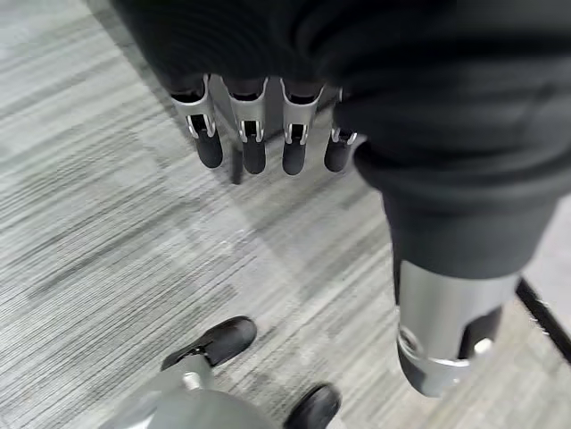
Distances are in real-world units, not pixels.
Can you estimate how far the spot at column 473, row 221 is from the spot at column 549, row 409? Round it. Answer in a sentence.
Going straight from the spot at column 549, row 409 to the spot at column 473, row 221 covers 98 cm.
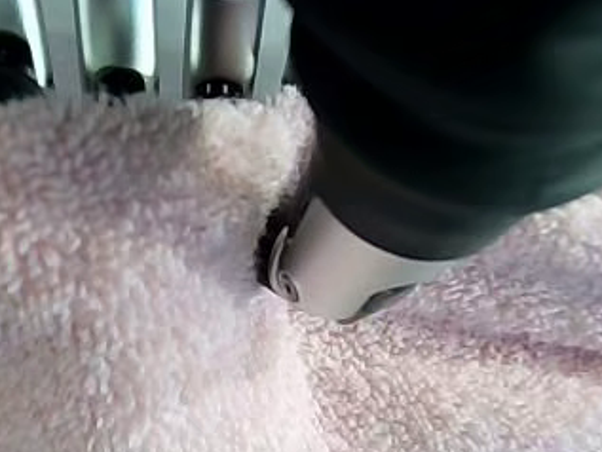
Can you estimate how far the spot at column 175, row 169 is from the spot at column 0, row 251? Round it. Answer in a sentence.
Going straight from the spot at column 0, row 251 to the spot at column 175, row 169 covers 4 cm.
